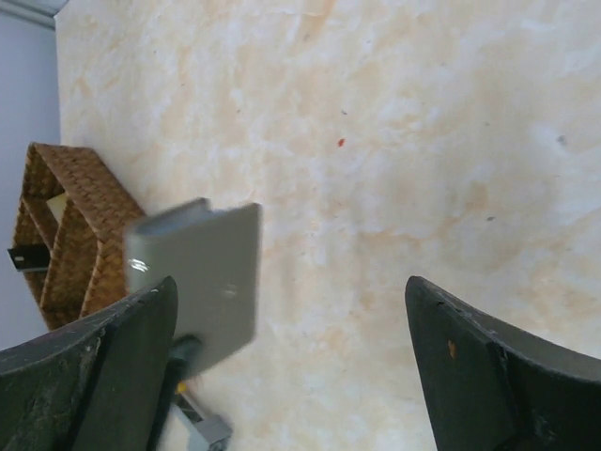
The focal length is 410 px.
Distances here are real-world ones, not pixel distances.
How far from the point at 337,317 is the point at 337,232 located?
7.0 cm

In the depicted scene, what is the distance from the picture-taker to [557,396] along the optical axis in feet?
0.204

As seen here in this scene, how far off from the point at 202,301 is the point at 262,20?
11.33 inches

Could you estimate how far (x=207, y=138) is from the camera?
1.459 feet

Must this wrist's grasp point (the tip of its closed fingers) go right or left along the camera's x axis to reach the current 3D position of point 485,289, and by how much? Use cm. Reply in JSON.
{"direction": "right", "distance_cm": 12.4}

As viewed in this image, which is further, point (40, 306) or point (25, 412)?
point (40, 306)

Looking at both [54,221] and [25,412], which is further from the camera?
[54,221]

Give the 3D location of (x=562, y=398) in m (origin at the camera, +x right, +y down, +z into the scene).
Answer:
(0.040, 0.027, 0.061)

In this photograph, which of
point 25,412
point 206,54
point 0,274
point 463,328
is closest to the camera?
point 25,412

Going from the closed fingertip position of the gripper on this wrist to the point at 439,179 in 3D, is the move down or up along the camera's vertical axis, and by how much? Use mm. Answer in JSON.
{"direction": "up", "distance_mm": 53}

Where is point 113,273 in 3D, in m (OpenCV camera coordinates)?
(-0.214, 0.055, 0.463)

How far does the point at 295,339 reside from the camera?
1.200 feet

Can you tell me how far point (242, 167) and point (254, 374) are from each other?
205 mm

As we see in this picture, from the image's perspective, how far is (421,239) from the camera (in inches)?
11.41

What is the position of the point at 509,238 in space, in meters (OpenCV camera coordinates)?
(0.131, 0.008, 0.253)

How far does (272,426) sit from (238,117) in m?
0.303

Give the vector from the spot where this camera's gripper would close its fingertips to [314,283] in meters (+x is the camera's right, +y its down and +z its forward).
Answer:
(0.015, 0.029, 0.203)

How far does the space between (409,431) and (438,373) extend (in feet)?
0.708

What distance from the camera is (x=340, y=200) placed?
334mm

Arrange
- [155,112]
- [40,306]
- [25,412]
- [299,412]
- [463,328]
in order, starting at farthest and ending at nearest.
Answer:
[40,306] → [155,112] → [299,412] → [463,328] → [25,412]

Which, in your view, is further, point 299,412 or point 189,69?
point 189,69

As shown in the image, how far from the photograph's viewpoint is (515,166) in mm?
251

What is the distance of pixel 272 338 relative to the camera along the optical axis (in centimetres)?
38.3

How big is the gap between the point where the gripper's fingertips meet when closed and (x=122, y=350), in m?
0.064

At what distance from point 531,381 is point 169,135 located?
48.4 centimetres

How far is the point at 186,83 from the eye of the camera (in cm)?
46.9

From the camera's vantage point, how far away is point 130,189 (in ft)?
1.802
